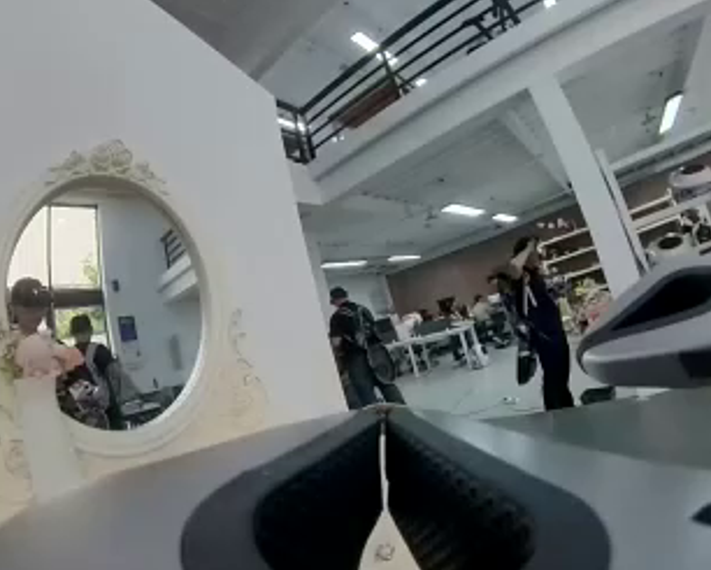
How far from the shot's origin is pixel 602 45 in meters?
1.805

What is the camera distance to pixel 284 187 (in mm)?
1228

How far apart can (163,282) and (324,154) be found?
3085mm

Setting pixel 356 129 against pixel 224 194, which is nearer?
pixel 224 194

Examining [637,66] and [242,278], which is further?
[637,66]

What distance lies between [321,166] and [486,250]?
3.198 metres

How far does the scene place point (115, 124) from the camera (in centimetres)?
74.5

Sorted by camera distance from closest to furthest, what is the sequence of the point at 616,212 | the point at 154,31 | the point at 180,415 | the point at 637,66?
the point at 180,415 → the point at 154,31 → the point at 616,212 → the point at 637,66

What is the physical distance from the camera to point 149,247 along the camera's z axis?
2.643ft

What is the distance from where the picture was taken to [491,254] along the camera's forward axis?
541.3 centimetres

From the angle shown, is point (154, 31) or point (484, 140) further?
point (484, 140)

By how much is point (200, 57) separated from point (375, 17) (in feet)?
11.714

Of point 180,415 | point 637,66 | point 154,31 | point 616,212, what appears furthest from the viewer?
point 637,66

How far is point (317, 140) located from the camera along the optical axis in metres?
3.846

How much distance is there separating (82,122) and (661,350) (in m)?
1.055

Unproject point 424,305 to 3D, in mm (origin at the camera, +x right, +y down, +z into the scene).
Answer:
(1098, 347, 5563)

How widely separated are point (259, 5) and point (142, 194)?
4281 mm

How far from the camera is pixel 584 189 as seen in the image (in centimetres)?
205.6

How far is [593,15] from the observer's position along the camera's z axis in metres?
1.801

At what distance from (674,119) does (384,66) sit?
12.068 ft

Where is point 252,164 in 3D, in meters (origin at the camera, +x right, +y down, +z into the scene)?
(-0.354, -0.403, 1.119)

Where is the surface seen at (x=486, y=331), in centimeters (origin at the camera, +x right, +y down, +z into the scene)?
(216.2, 80.0, 555.9)

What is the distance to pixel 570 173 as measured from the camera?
210.3 cm
